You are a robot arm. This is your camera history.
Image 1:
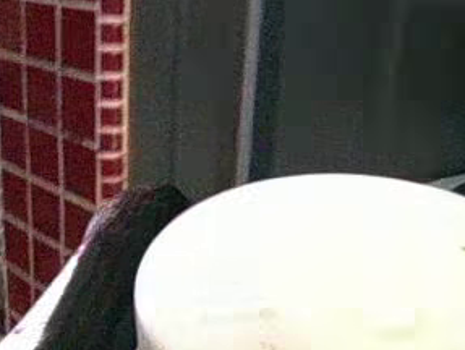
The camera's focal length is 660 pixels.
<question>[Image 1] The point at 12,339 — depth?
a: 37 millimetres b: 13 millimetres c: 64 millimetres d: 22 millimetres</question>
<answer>c</answer>
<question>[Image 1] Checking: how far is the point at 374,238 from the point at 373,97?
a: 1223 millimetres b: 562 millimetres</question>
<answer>b</answer>
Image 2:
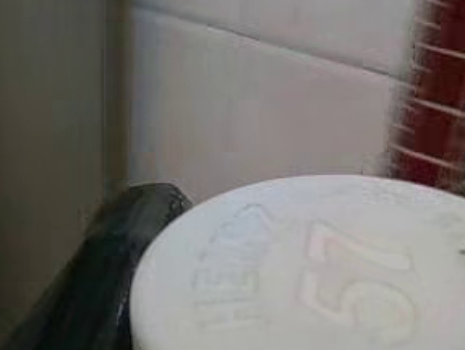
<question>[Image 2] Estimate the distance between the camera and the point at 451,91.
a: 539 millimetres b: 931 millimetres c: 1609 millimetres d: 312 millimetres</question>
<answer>a</answer>
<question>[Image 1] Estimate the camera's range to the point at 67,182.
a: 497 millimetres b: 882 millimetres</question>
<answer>a</answer>
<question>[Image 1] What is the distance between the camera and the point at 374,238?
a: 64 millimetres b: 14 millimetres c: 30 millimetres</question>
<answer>a</answer>
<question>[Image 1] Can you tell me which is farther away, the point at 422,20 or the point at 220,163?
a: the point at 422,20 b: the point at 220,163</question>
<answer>a</answer>
